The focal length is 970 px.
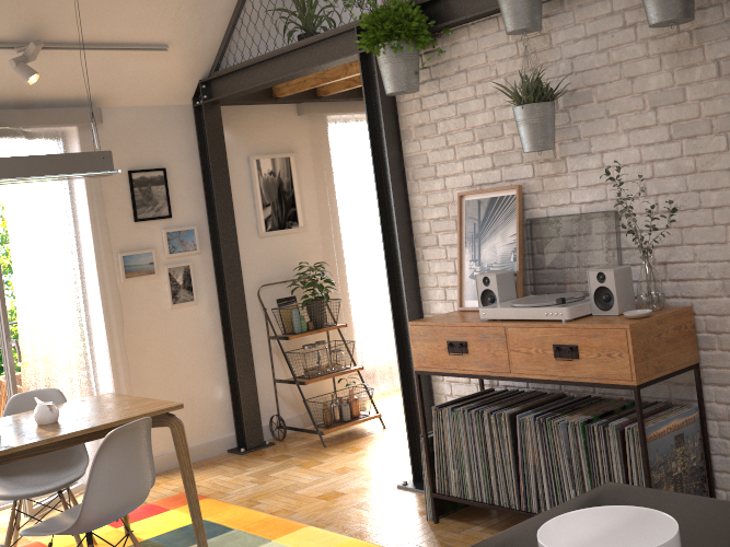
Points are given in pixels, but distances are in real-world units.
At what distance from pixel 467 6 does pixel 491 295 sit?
1391 millimetres

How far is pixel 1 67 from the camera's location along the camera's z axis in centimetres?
559

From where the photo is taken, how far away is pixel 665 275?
397 cm

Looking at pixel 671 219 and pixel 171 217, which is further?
pixel 171 217

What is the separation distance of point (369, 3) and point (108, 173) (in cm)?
151

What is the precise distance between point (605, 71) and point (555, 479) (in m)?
1.73

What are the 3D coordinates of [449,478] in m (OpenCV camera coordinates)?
(0.39, 0.95, 4.53)

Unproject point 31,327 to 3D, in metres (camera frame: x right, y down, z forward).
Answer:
(-1.94, 0.31, 5.78)

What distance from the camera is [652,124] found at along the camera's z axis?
390 centimetres

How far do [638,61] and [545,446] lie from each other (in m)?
1.64

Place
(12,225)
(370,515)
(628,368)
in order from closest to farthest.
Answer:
(628,368)
(370,515)
(12,225)

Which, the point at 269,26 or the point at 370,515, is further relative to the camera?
the point at 269,26

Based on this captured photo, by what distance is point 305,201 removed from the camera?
718 centimetres

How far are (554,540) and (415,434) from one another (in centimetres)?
402

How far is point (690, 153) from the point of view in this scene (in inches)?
149

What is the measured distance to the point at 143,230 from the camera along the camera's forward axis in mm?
6382

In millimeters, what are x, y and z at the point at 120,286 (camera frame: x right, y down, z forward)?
(-1549, 76, 6276)

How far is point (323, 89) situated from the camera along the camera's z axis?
706 cm

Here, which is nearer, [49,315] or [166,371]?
[49,315]

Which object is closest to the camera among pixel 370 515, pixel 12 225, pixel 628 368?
pixel 628 368

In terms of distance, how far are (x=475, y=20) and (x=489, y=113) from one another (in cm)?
45

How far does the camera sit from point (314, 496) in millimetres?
5379

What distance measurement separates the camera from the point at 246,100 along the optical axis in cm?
675
